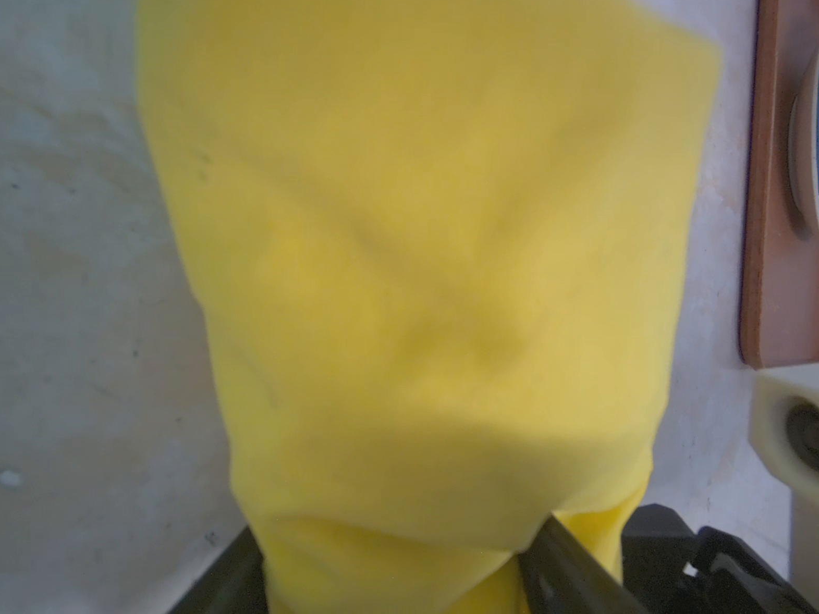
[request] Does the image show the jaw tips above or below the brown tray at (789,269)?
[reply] below
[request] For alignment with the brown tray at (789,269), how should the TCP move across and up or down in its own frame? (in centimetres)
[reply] 35.4 cm to the right and 2.1 cm down
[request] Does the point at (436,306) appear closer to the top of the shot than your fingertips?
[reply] yes
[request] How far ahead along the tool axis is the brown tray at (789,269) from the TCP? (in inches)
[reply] approximately 8.9 in
